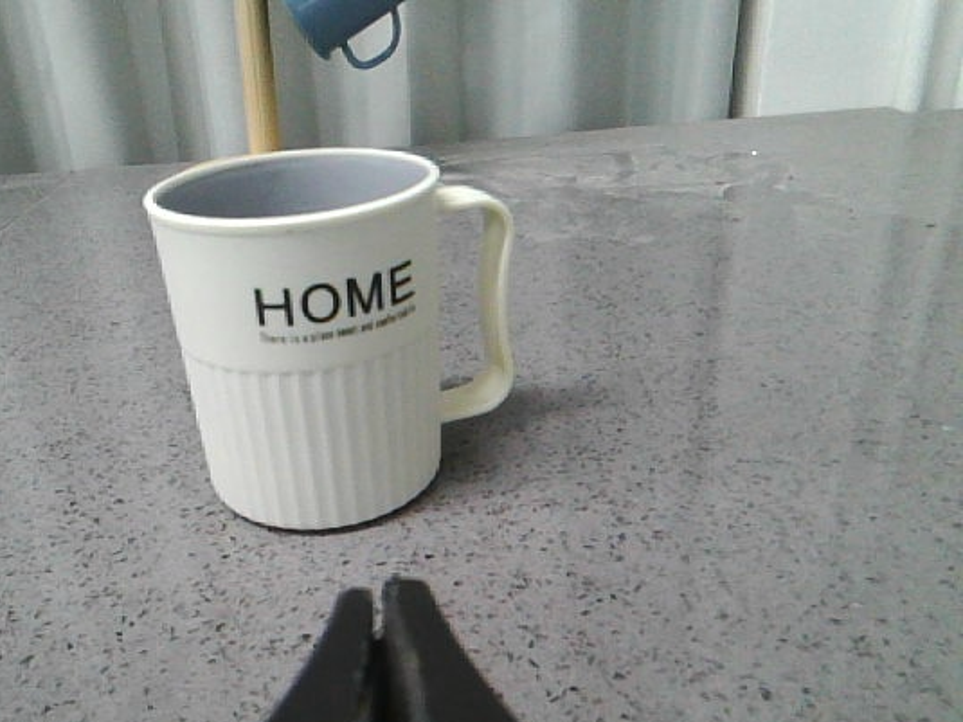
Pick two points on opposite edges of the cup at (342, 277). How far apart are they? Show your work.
Real span ≈ 11.8 cm
Edges: (311, 149), (399, 508)
Span in the image = sqrt((399 - 311)^2 + (508 - 149)^2) = 370 px
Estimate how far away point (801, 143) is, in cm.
65.2
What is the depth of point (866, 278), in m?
0.415
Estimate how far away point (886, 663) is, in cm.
20.7
